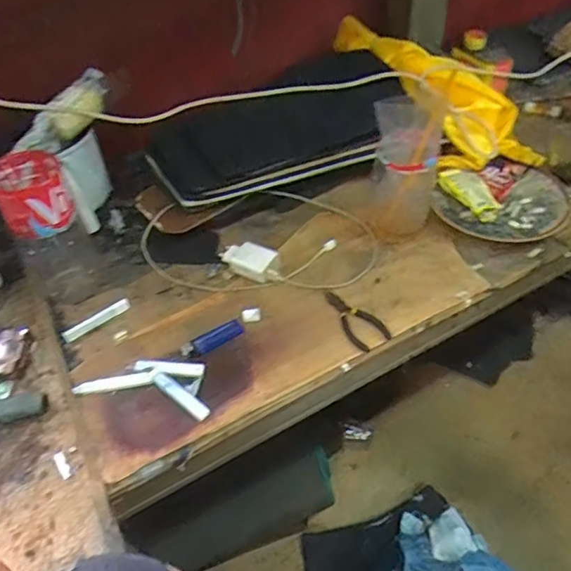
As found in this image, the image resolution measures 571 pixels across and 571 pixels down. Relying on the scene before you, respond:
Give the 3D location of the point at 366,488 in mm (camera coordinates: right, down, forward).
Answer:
(203, 512, 1311)

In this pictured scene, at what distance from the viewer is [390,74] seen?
904 millimetres

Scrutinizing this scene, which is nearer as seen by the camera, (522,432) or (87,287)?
(87,287)

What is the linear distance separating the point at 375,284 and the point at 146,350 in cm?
31.7

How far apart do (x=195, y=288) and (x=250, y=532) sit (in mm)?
678

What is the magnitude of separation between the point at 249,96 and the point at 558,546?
1.210 metres

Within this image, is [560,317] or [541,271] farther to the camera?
[560,317]

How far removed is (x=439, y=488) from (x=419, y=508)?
8.7cm

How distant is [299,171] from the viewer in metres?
0.790

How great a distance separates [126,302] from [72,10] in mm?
357

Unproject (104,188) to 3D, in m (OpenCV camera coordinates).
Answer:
(-0.283, -0.152, 0.817)

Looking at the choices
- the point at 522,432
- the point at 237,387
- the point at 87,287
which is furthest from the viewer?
the point at 522,432

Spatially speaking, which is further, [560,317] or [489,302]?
[560,317]

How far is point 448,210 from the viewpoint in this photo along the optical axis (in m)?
0.796

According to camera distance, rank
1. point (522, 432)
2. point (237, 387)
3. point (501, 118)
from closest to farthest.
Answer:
point (237, 387) < point (501, 118) < point (522, 432)

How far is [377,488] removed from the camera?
4.287 feet

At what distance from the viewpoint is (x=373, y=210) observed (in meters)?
0.783

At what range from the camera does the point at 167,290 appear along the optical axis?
725 mm

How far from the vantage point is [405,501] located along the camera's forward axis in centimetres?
127.6

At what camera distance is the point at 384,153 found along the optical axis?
2.406ft

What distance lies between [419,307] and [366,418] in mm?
775

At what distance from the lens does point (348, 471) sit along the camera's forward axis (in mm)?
1342

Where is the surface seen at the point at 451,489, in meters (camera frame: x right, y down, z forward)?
(0.420, 0.514, 1.312)
